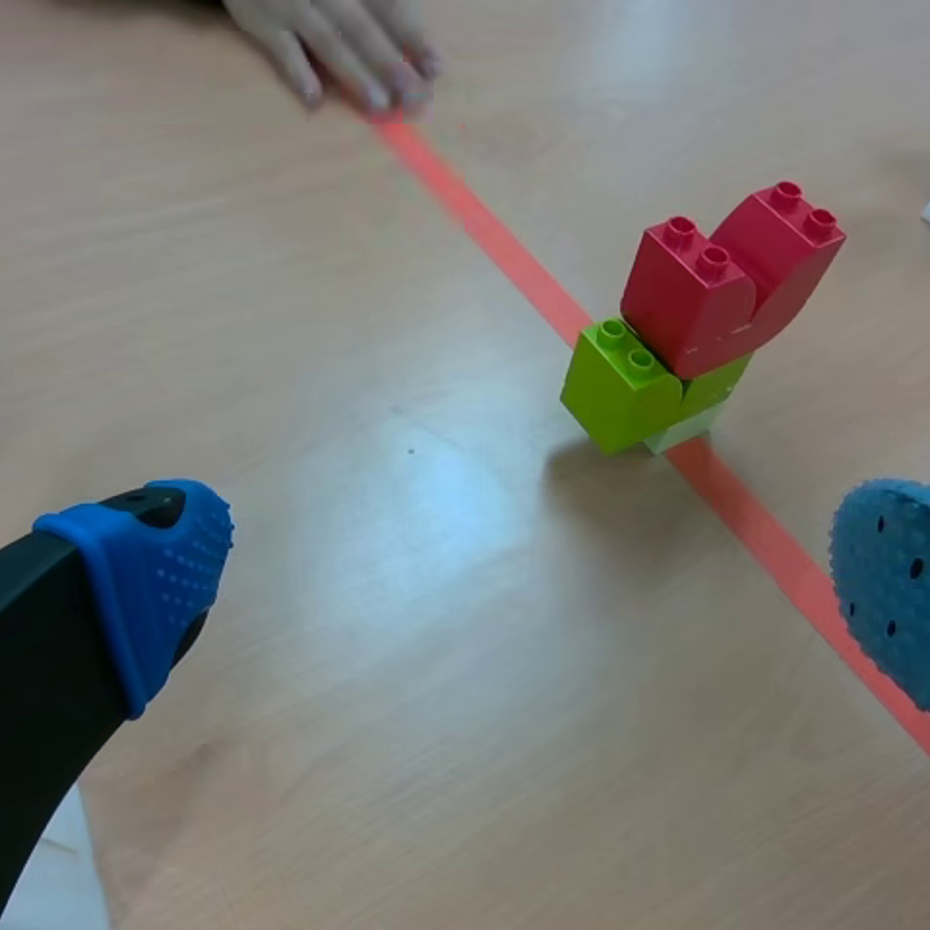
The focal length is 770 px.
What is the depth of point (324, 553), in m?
0.265
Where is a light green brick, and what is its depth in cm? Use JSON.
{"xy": [622, 396], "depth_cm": 25.9}
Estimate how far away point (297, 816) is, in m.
0.220
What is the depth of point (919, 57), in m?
0.505
